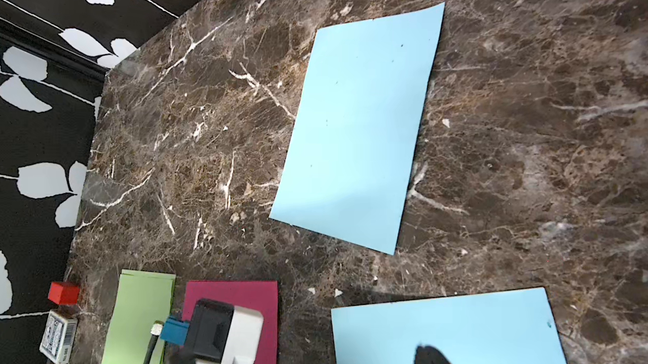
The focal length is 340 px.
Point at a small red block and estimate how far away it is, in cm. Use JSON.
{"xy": [65, 292], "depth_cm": 60.4}
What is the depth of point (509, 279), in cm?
22.9
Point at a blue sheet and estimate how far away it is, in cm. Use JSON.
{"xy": [341, 195], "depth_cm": 32.4}
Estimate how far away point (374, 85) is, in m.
0.331
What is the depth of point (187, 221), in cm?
46.8
